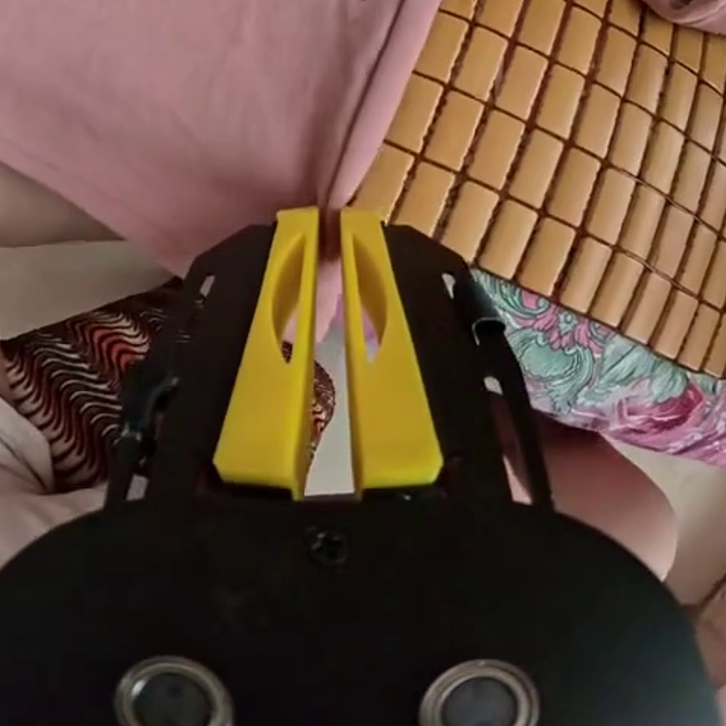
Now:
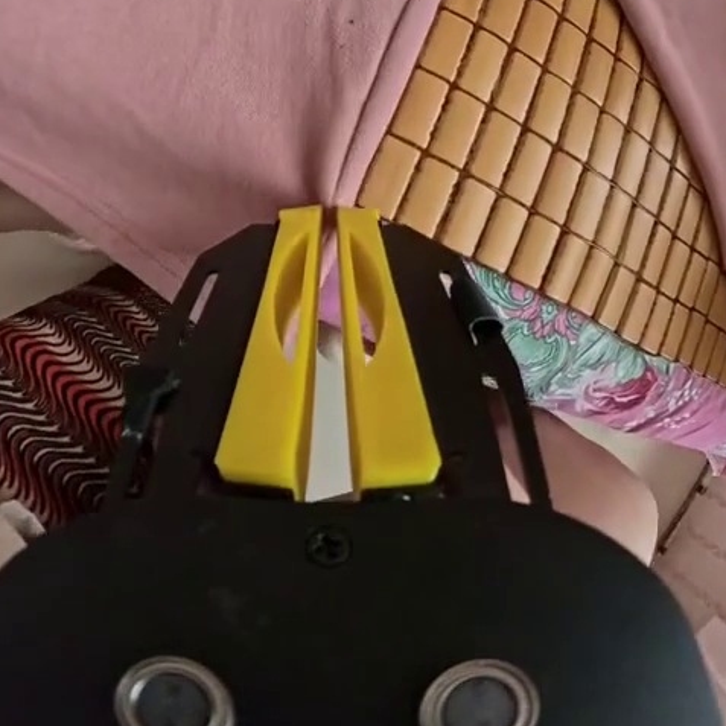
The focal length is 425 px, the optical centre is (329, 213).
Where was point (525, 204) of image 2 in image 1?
[534, 206]
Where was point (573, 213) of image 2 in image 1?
[591, 215]
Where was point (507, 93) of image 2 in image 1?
[509, 90]
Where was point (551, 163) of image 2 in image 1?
[564, 161]
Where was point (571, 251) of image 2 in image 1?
[590, 256]
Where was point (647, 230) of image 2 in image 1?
[685, 231]
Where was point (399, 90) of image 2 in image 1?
[397, 96]
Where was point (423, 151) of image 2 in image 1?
[418, 157]
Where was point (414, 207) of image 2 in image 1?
[411, 212]
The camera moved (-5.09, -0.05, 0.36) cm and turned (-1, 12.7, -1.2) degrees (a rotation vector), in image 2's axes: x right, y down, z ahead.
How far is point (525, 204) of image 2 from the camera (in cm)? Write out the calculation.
Same point in image 1: (534, 206)
Lens distortion: too large to triangulate
Depth by eye ≈ 22.4 cm
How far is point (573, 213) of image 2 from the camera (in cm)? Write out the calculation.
Same point in image 1: (591, 215)
Lens distortion: too large to triangulate
Depth by eye ≈ 22.8 cm
